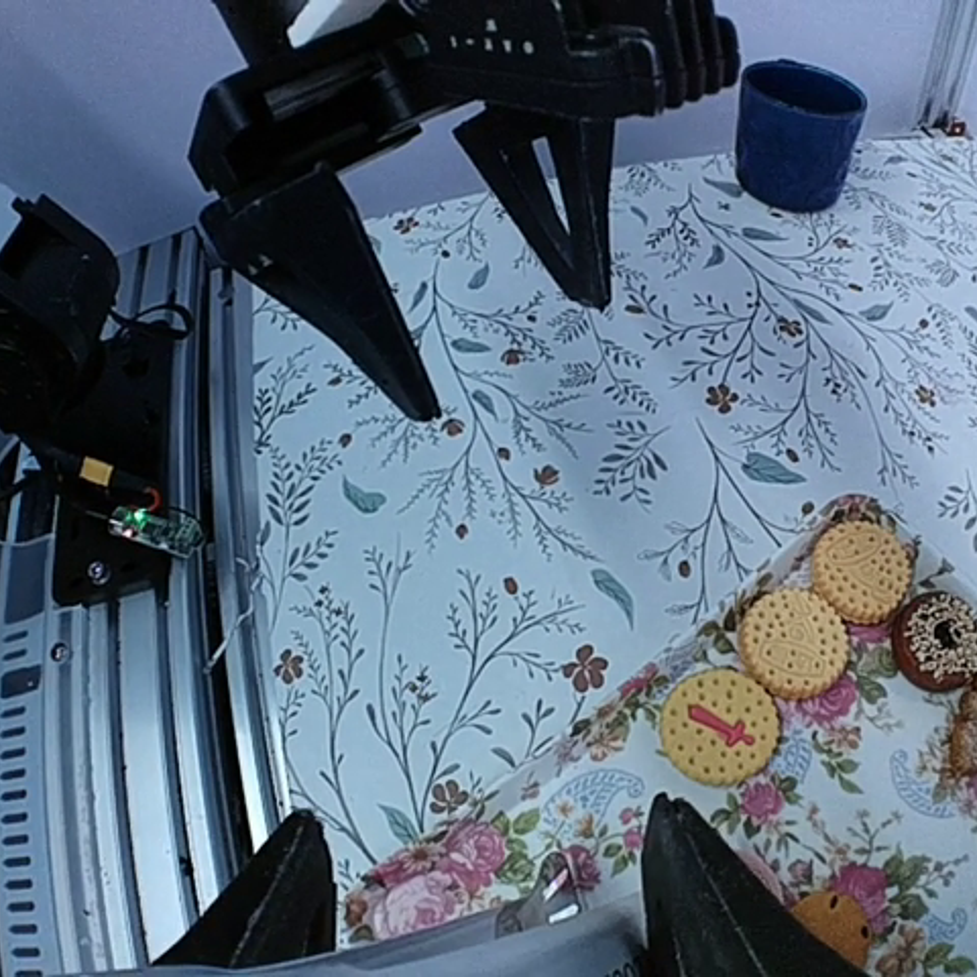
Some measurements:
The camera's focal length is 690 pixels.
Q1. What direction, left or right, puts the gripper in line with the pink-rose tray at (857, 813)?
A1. right

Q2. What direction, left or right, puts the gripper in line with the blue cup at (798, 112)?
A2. right

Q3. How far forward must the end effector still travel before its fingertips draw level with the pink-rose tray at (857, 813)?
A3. ~86 millimetres

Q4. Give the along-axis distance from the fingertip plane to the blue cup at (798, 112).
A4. ~370 millimetres

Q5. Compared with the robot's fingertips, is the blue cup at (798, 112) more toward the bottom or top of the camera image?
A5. top

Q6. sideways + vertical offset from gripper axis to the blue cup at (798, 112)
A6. right: 205 millimetres; up: 146 millimetres

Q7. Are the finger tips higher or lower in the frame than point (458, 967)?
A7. higher

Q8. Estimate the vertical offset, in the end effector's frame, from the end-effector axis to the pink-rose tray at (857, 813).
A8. down: 127 millimetres

